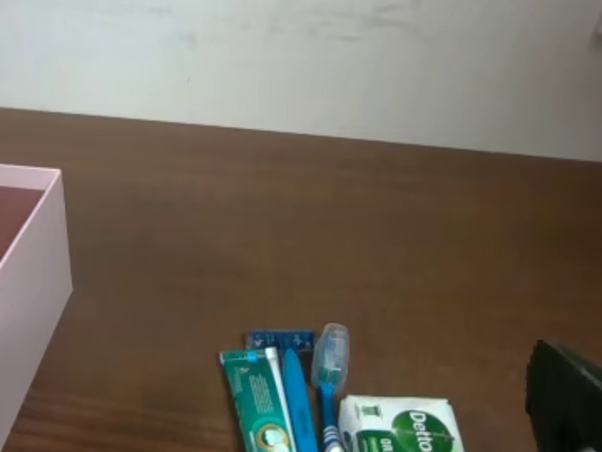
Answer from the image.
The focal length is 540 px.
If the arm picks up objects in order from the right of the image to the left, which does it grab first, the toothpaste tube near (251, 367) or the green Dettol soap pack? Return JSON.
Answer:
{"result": "the green Dettol soap pack"}
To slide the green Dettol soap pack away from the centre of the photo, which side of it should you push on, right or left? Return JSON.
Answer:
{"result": "left"}
